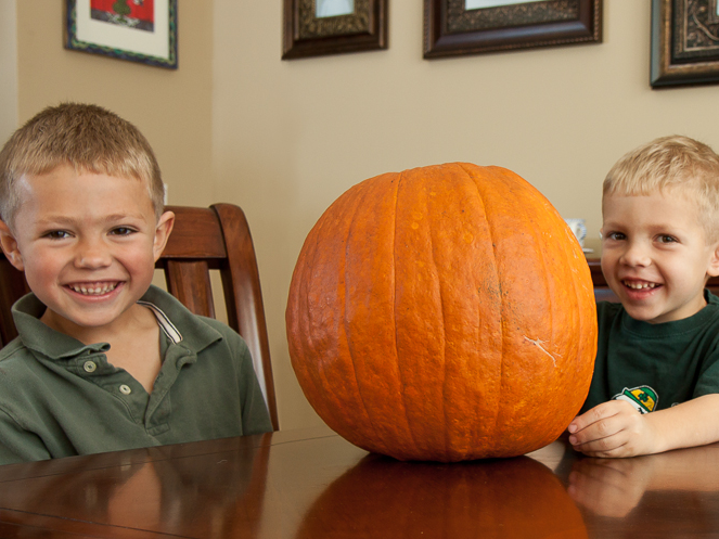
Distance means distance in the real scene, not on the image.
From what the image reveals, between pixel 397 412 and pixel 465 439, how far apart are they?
2.4 inches

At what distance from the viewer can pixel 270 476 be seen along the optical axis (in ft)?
1.78

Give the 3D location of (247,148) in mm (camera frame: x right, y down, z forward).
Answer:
(-371, -403, 2390)

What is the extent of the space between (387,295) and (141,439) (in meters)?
0.46

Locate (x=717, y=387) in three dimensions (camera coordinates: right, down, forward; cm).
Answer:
(41, 13, 81)

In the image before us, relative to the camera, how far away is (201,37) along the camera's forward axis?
2413 millimetres

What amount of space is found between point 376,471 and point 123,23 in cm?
193

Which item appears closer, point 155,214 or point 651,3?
point 155,214

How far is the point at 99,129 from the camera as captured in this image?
96 centimetres

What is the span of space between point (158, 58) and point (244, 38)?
299mm

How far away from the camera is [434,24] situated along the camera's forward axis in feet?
6.60

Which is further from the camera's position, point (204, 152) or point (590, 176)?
point (204, 152)

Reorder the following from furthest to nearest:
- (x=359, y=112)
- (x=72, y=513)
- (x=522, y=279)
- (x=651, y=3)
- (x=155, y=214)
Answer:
(x=359, y=112)
(x=651, y=3)
(x=155, y=214)
(x=522, y=279)
(x=72, y=513)

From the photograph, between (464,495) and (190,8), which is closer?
(464,495)

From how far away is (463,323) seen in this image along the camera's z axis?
57cm

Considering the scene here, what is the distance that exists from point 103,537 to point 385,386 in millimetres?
263

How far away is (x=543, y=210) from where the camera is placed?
636mm

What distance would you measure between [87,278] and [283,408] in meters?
1.45

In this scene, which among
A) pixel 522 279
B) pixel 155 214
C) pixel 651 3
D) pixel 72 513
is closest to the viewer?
pixel 72 513

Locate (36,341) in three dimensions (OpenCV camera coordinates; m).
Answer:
(-0.39, 0.09, 0.87)

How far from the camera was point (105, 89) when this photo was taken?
211 centimetres

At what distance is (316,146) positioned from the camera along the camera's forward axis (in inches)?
88.8

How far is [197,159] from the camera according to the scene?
2.41 m
